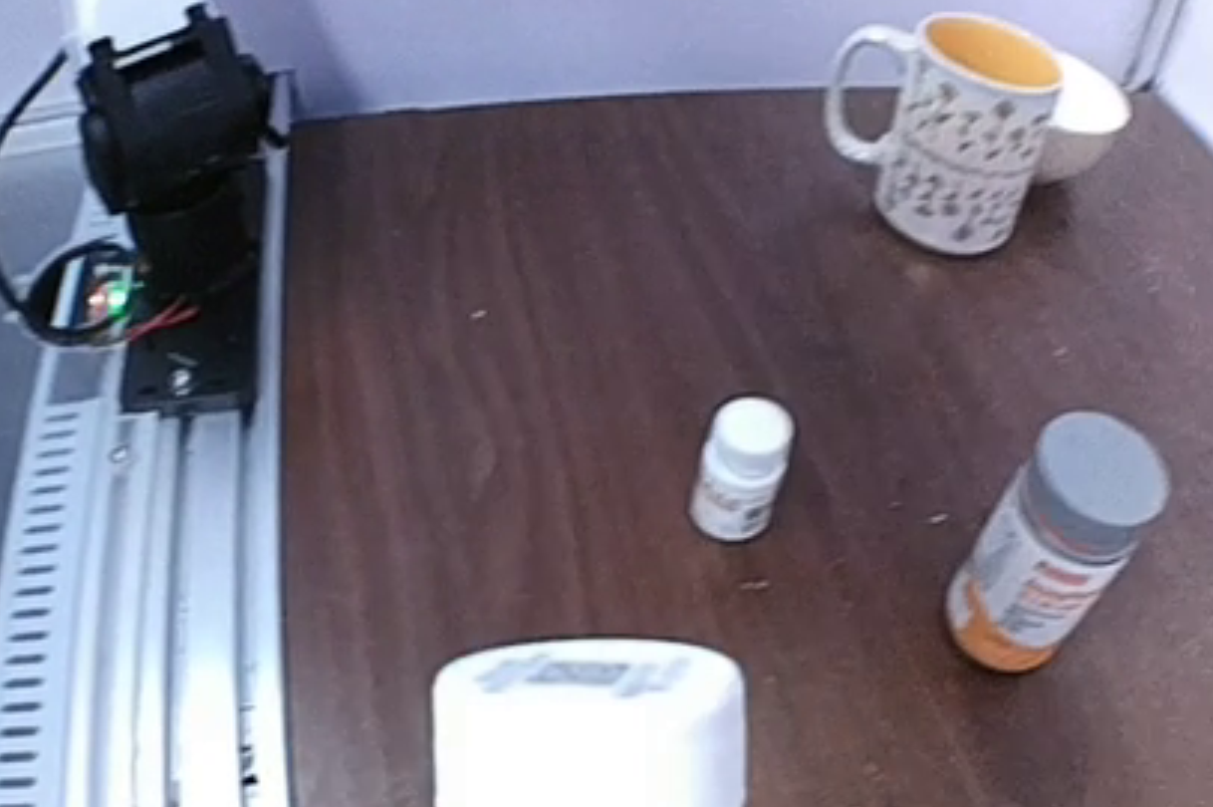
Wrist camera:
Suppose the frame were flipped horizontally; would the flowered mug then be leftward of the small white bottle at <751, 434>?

yes

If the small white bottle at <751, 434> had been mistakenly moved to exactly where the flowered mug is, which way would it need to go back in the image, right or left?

left

